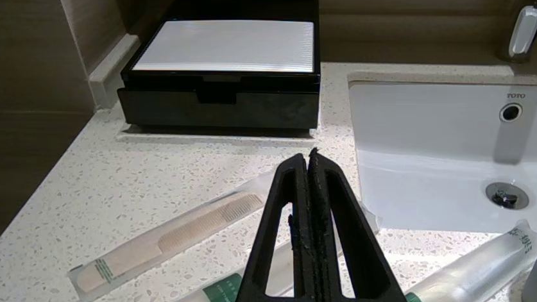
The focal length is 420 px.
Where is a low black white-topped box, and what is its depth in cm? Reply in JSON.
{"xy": [222, 74], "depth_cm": 43.9}
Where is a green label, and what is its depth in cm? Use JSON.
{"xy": [222, 292], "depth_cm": 29.8}
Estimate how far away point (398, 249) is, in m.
0.343
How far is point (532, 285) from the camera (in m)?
0.285
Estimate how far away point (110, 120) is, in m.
0.501
